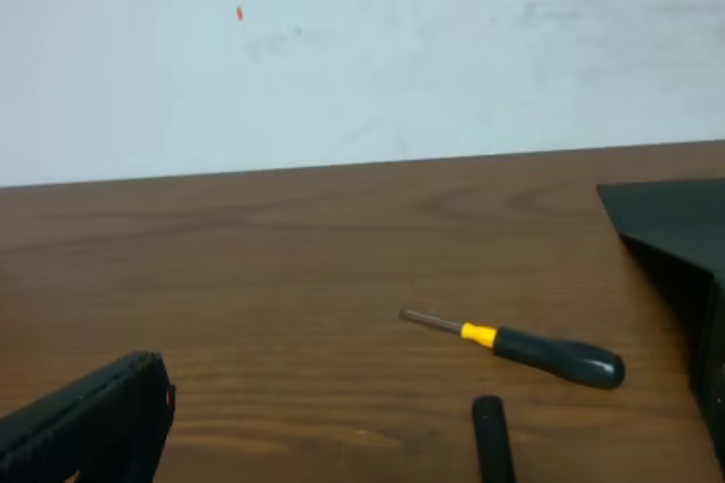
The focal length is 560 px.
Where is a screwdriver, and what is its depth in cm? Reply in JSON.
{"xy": [579, 361], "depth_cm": 32.0}
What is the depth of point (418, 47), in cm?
54.7
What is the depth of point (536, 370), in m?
0.335
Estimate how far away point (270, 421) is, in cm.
31.5
